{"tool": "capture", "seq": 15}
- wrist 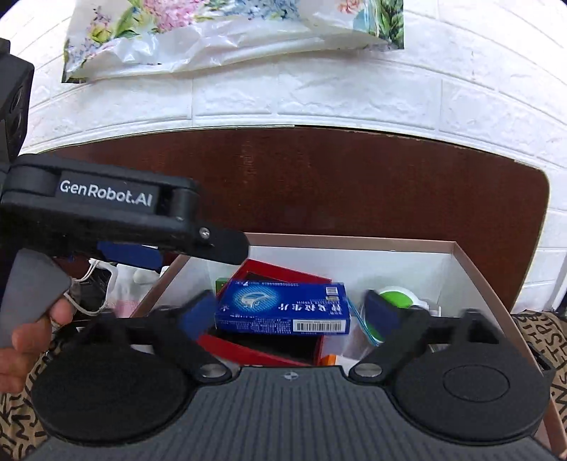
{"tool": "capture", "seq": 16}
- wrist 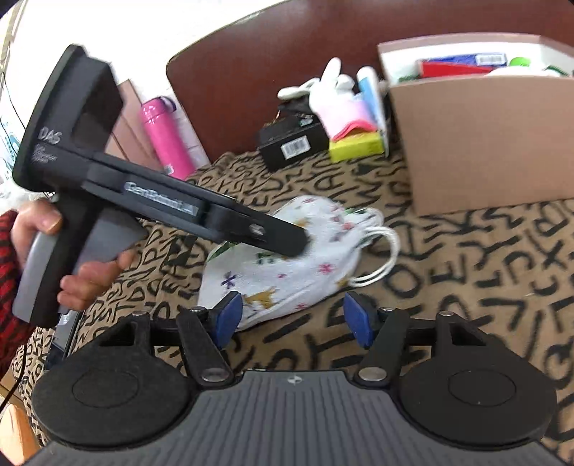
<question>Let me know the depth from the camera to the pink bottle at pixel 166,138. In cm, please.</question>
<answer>About 49.8 centimeters</answer>
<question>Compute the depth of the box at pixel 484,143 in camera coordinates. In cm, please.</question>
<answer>About 15.5 centimeters</answer>
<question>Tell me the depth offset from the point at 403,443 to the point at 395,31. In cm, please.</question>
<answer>About 26.9 centimeters</answer>
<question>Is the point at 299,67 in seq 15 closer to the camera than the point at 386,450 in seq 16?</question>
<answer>No</answer>
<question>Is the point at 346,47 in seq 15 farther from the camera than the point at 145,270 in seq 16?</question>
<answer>No</answer>
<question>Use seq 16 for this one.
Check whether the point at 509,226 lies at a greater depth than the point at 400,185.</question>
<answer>No</answer>
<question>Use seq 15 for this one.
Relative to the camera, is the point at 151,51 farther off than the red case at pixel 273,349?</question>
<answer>Yes</answer>
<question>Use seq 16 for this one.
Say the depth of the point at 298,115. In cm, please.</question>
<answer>About 40.3 centimeters</answer>
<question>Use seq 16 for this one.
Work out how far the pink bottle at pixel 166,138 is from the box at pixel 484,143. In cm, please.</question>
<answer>About 55.3 centimeters</answer>
